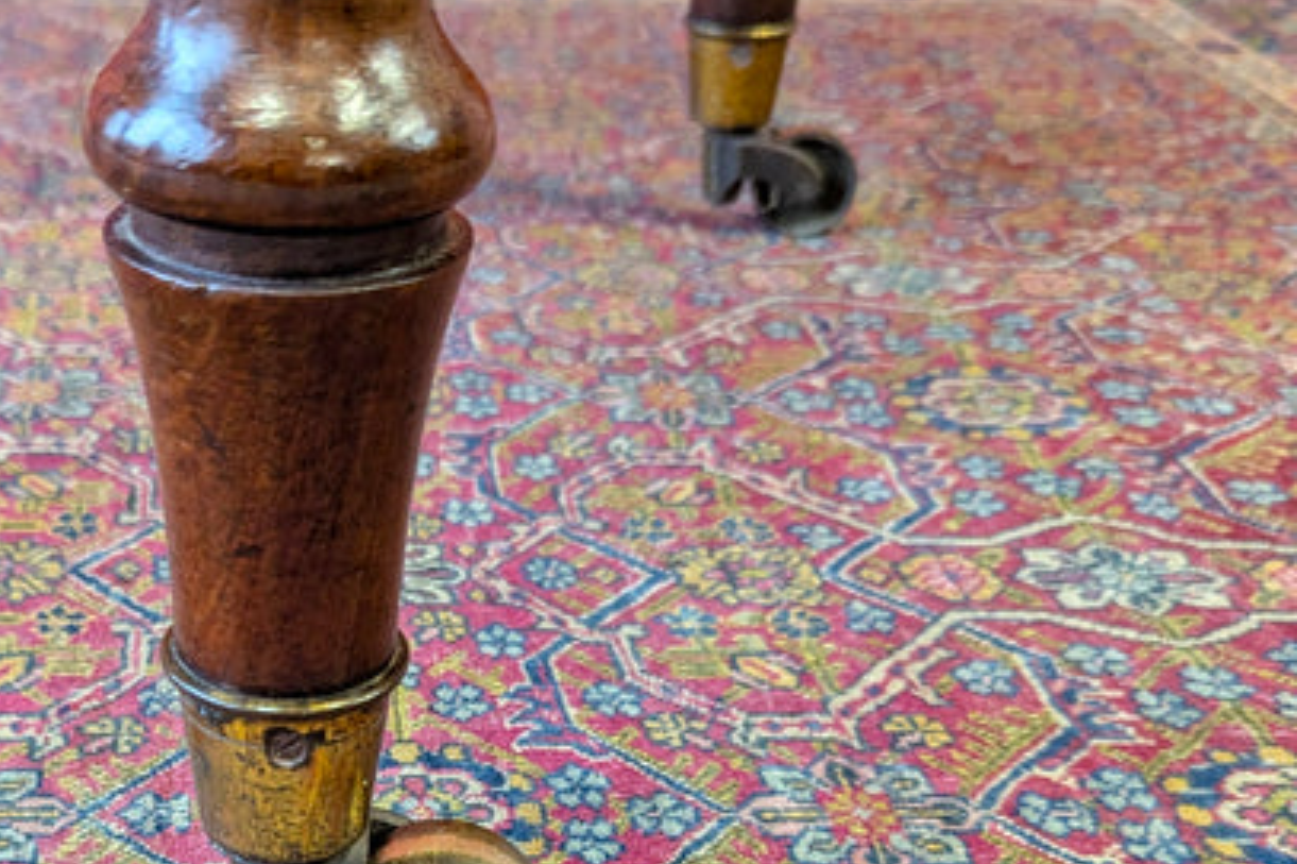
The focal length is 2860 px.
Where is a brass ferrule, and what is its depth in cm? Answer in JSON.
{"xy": [285, 763], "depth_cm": 49.1}
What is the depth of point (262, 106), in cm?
41.6
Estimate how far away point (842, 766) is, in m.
0.64
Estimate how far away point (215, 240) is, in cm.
43.1
